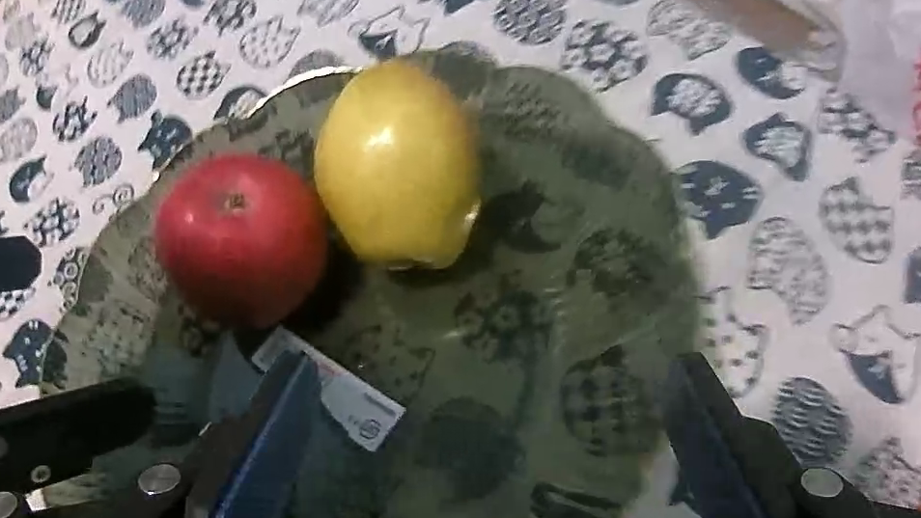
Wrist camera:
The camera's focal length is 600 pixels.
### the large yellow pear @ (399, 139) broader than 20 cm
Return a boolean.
False

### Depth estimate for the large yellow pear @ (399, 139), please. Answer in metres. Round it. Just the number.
0.21

